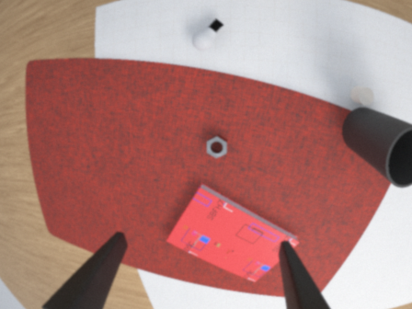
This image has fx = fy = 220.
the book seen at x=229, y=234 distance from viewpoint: 0.33 m
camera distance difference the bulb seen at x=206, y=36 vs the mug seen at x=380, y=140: 0.06 m
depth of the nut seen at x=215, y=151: 0.29 m
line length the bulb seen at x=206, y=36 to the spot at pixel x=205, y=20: 0.04 m
